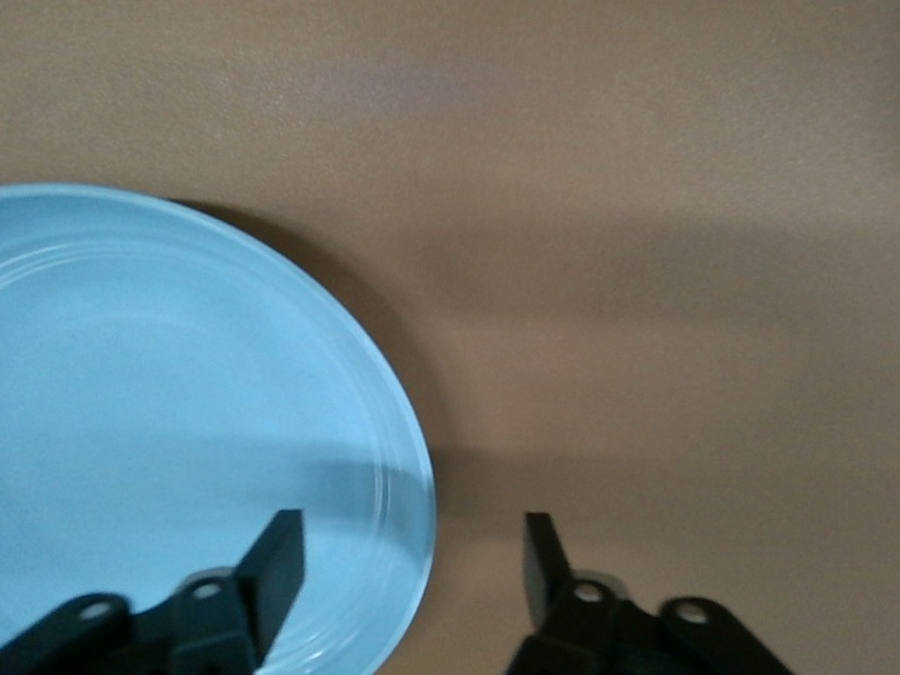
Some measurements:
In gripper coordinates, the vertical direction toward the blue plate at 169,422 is up.
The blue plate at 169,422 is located 9.3 cm from the end effector's fingertips.
